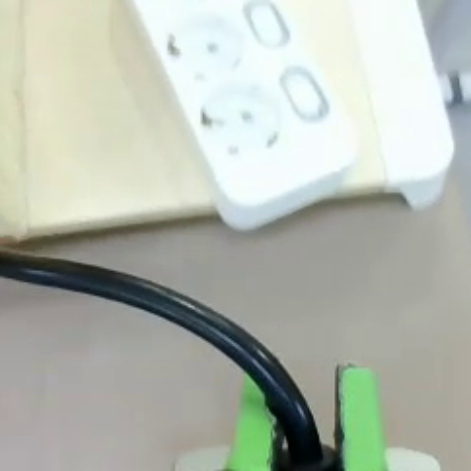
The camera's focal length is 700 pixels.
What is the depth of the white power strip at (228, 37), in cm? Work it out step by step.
Physical size ≈ 6.7 cm
Edge pixels: (163, 65), (286, 13)
Size in the image = sqrt((286 - 163)^2 + (65 - 13)^2) = 134 px
Distance = focal length * physical size / size in the image = 700 * 6.7 / 134 = 35.0 cm
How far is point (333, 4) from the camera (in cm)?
38.6
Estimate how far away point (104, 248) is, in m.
0.392
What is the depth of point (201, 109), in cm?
32.2
